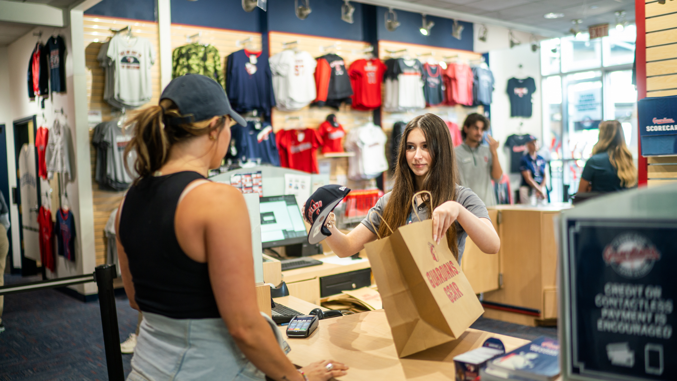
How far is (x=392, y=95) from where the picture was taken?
24.5 feet

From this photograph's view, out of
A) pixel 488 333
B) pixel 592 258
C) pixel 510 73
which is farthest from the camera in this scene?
pixel 510 73

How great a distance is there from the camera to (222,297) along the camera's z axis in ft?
3.43

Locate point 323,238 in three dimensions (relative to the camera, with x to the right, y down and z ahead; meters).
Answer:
(-0.05, 0.17, 1.80)

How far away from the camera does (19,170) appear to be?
7.27 meters

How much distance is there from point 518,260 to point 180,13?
469cm

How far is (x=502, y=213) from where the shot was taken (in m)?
4.45

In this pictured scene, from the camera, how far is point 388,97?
750cm

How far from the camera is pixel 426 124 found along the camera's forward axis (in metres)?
1.92

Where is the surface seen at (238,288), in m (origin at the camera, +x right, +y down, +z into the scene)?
(-0.21, 0.20, 1.04)

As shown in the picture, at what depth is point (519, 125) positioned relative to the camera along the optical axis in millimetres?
9891

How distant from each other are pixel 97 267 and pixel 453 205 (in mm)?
1382

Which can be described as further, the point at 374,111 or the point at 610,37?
the point at 610,37

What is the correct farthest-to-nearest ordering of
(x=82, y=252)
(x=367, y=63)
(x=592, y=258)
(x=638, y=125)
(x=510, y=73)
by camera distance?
(x=510, y=73)
(x=367, y=63)
(x=82, y=252)
(x=638, y=125)
(x=592, y=258)

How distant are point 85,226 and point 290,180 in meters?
2.89

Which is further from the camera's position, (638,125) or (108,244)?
(108,244)

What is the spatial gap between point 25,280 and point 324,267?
5.75 meters

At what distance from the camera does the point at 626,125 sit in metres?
9.45

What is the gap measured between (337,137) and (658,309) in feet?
20.7

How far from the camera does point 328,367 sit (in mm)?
1308

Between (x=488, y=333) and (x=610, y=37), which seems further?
(x=610, y=37)

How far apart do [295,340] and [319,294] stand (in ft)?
4.97

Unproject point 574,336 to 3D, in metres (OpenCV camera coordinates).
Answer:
(0.40, 0.25, 0.85)
